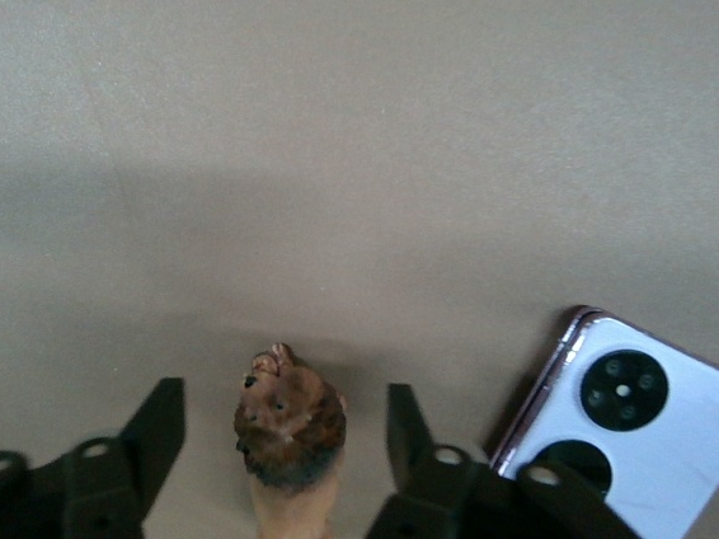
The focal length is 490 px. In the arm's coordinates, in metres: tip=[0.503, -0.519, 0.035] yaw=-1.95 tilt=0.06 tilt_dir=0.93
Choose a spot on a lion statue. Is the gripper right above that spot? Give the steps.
Lion statue: pixel (291, 425)
Where the gripper would land: (285, 425)
Offset right in the picture ≈ 0.004 m
Offset up in the picture ≈ 0.010 m
Picture right, in the arm's axes = (cos(yaw), sin(yaw)) = (cos(-1.95), sin(-1.95)) = (-0.370, -0.929)
Picture up, in the arm's axes = (-sin(yaw), cos(yaw)) = (0.929, -0.370)
Move = offset right * picture right + offset up * picture up = 0.004 * (-0.370, -0.929) + 0.010 * (0.929, -0.370) = (0.008, -0.007) m
Target = tip + move = (0.503, -0.519) + (0.008, -0.007) = (0.511, -0.526) m
Distance to move = sqrt(0.008^2 + (-0.007)^2) = 0.011 m
Lined up (within 0.02 m)? 0.011 < 0.02, so yes
